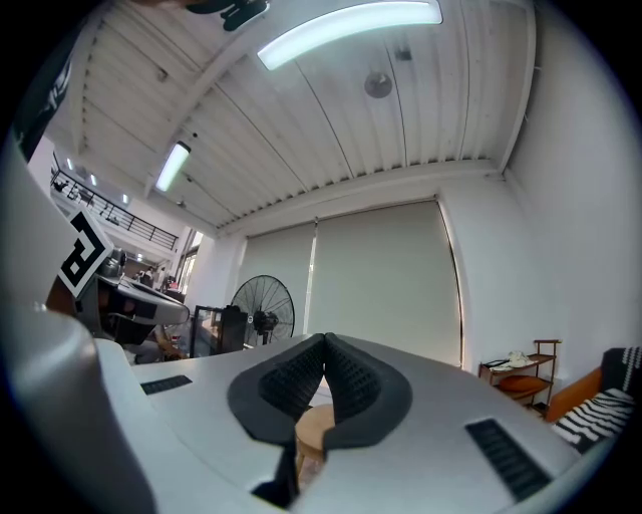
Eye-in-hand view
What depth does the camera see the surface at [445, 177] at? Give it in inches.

62.1 inches

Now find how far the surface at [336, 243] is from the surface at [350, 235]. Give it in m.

0.239 meters

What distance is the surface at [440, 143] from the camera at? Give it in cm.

136.3 centimeters

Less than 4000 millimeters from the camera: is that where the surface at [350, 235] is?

Yes

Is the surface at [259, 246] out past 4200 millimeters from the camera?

No

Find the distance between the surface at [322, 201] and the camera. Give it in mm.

2339 millimeters

